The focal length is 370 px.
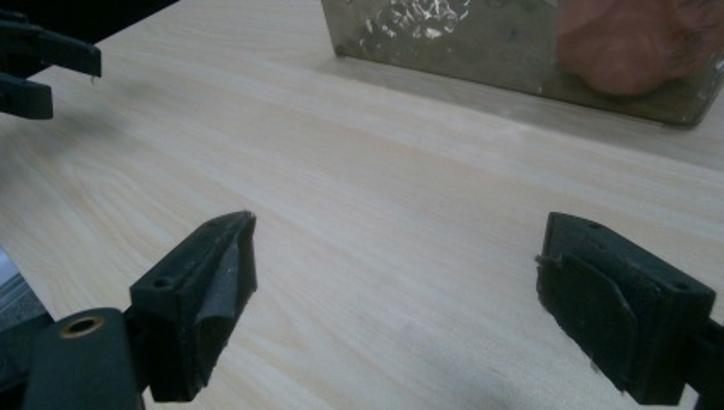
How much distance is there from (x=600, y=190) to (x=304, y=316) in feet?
0.51

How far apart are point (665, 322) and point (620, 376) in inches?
0.58

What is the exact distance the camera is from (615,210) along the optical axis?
17.2 centimetres

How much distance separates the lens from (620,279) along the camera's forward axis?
7.1 cm

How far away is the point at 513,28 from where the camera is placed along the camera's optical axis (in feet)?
0.69

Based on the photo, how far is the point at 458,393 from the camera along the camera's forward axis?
0.13m

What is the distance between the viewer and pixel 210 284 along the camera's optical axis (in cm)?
7.4

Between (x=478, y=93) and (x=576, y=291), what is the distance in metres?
0.20

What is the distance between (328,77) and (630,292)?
0.895ft

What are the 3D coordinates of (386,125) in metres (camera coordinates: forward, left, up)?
(0.245, -0.017, 0.052)

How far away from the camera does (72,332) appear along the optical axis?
6.0 cm

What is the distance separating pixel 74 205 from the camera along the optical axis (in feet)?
0.83

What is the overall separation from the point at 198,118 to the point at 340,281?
0.665ft

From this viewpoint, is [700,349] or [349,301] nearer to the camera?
[700,349]

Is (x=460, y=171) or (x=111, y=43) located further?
(x=111, y=43)

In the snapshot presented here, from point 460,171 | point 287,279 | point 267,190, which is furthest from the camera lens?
point 267,190

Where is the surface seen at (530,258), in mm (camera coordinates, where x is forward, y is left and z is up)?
(164, -75, -24)

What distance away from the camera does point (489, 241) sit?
6.83 inches

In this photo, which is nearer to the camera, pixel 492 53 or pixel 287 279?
pixel 287 279

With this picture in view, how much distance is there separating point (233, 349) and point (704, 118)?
0.27 m

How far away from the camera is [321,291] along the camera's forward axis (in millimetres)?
173

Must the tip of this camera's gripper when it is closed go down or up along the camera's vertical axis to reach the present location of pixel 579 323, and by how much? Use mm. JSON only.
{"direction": "down", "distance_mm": 19}

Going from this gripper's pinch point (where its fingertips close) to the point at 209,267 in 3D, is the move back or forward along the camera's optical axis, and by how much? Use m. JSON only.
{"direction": "back", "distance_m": 0.039}

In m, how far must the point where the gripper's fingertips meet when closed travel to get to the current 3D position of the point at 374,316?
0.06

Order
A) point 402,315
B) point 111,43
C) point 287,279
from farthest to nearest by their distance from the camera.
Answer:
point 111,43 > point 287,279 > point 402,315

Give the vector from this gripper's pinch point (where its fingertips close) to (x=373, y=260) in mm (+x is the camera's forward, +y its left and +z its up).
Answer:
(67, 3, -20)

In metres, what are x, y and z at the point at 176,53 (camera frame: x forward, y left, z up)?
(0.399, 0.200, 0.164)
